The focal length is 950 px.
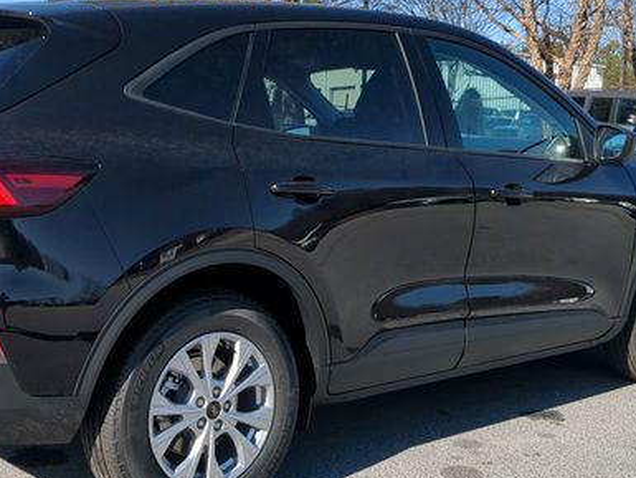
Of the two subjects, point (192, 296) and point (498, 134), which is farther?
point (498, 134)

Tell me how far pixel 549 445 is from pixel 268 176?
6.11ft

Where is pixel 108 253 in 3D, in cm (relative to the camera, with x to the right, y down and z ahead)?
(-64, 5, 288)

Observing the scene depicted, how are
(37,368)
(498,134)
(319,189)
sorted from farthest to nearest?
(498,134), (319,189), (37,368)

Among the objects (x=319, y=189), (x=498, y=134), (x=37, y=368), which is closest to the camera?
(x=37, y=368)

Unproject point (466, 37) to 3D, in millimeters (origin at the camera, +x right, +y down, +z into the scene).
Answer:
(669, -910, 4360)

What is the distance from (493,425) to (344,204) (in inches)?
62.0

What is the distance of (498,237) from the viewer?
4.12 metres

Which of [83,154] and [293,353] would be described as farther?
[293,353]

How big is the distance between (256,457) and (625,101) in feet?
45.6

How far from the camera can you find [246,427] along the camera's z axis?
11.1 ft

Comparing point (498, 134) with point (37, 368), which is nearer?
point (37, 368)

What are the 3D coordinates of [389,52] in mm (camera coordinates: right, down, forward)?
(295, -782, 4019)

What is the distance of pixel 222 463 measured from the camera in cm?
332

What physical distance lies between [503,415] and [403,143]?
5.12ft

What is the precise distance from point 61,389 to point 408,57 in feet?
6.78

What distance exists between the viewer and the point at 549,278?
439 cm

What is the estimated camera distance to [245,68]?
3.46m

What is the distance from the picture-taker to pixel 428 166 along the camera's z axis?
388 centimetres

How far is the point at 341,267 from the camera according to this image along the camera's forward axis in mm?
3502

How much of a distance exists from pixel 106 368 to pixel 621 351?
3.09 meters

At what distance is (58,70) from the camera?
3036 mm

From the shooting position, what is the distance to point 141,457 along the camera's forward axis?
3066 millimetres
